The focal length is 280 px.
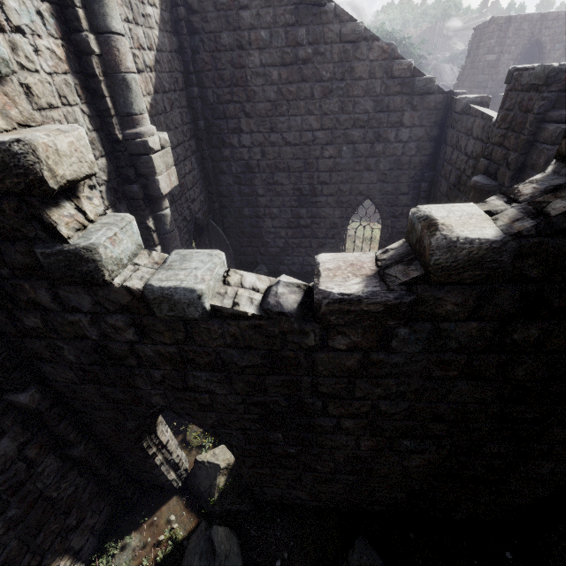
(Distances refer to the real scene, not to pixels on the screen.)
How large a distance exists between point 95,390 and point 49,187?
3160mm

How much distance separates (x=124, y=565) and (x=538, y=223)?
860 centimetres

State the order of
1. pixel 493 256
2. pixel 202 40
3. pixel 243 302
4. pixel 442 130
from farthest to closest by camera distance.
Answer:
pixel 442 130 → pixel 202 40 → pixel 243 302 → pixel 493 256

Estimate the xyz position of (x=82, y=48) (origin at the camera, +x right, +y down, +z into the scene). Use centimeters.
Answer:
(-369, -433, 522)

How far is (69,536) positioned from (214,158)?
11.3 meters

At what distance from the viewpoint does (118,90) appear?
5820 mm

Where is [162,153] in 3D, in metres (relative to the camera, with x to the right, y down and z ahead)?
(-2.88, -3.09, 6.74)

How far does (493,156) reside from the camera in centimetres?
638

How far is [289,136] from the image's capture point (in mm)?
10383

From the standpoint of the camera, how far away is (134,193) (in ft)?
21.8

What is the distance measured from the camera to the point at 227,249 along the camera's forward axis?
11.3 meters

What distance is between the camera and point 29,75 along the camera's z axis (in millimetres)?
4438

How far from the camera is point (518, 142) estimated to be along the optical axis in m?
5.56

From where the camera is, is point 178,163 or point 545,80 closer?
point 545,80

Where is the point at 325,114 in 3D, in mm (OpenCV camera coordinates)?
(1467, -5883, 9883)

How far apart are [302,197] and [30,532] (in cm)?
1142

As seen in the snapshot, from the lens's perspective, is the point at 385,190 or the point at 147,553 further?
the point at 385,190

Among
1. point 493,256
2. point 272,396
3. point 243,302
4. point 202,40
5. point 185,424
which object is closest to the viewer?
point 493,256

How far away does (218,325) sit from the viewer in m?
3.25

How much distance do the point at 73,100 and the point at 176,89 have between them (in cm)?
461

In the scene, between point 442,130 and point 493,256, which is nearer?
point 493,256

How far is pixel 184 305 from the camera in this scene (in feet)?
10.0

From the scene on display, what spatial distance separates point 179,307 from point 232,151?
948 cm
